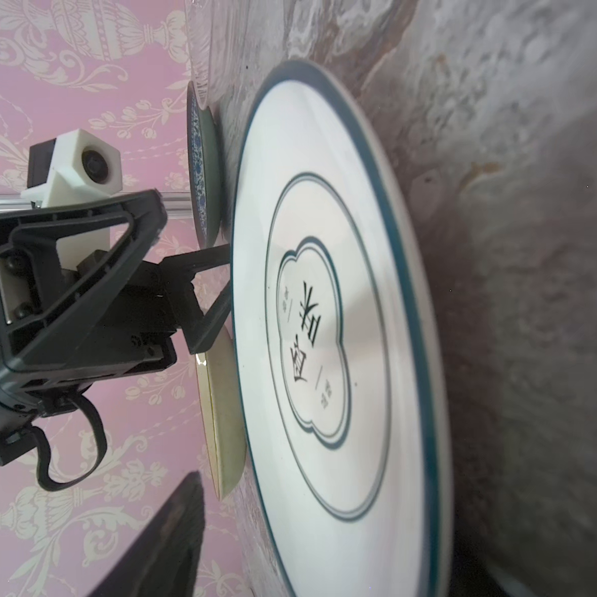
Operator: how far to strafe and how far to raise or lower to aim at the cream plate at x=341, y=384
Robot: 1.4 cm right, 1.7 cm up
